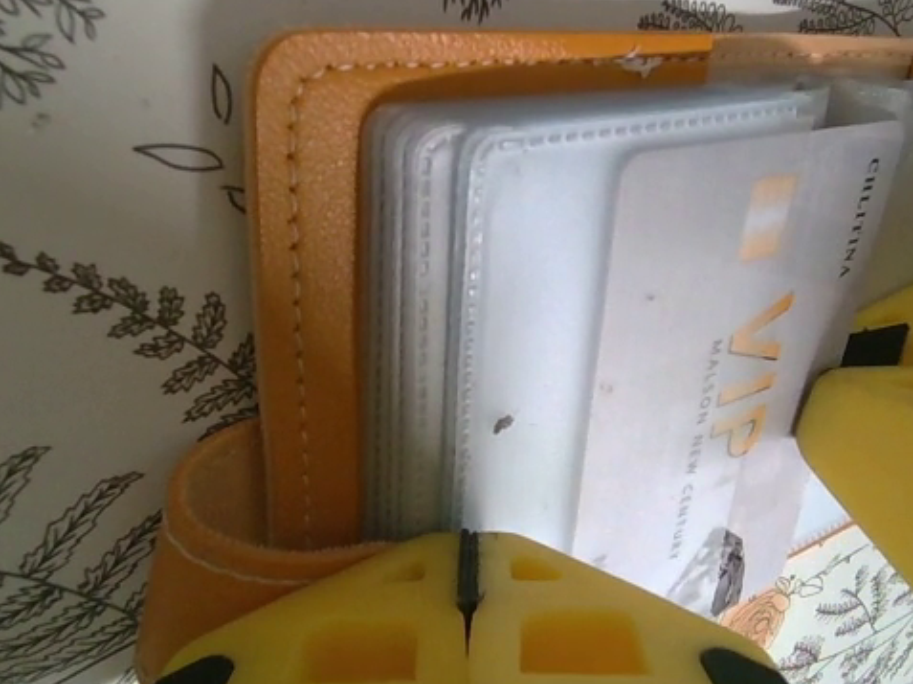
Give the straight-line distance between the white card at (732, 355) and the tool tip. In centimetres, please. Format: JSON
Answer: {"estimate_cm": 4.7}
